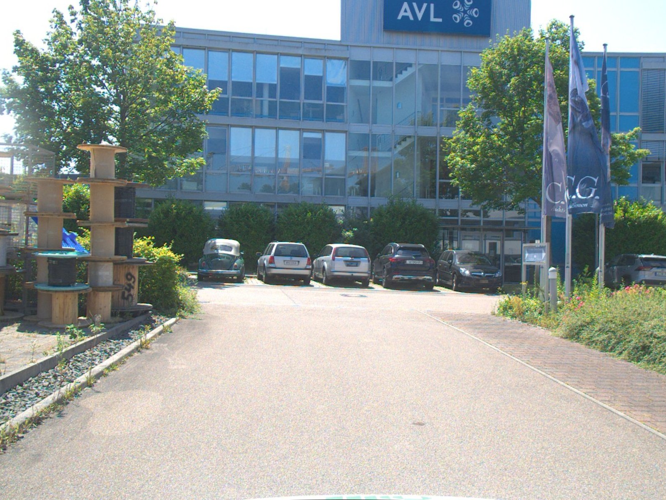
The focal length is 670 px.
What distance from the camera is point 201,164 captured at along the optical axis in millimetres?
27301

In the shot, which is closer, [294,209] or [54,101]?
[54,101]

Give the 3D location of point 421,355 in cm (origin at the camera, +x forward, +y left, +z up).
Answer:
(949, -124, -142)

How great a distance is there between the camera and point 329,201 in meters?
34.4

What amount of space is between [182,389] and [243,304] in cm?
905

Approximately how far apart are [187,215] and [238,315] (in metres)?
16.4

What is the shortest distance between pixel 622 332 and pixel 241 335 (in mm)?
6024

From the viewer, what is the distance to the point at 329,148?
34797mm

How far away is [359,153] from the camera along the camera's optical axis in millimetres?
35033

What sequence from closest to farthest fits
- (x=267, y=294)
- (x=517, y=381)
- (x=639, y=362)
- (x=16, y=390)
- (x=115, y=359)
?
(x=16, y=390), (x=517, y=381), (x=115, y=359), (x=639, y=362), (x=267, y=294)

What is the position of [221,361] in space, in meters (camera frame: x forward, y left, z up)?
(8.84, 1.46, -1.39)

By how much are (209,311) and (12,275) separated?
14.8 feet

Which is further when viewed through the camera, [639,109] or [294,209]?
[639,109]

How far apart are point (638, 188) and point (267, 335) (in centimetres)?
3016

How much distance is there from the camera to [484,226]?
33.7 m

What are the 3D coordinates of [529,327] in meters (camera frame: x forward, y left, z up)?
(13.33, -3.91, -1.47)

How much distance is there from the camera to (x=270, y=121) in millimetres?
33861

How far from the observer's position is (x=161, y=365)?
27.9 ft

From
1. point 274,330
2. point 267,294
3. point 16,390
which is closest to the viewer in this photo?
point 16,390

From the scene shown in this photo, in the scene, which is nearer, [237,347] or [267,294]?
[237,347]

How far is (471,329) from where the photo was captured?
12.6 metres

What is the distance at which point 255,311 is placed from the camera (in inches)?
581

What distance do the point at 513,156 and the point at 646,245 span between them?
971cm
